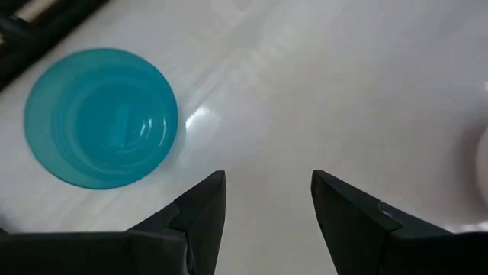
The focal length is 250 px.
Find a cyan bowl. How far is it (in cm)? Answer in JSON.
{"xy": [101, 118], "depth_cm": 22.9}
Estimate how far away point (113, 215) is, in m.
0.217
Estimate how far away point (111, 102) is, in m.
0.233
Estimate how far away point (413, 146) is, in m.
0.277
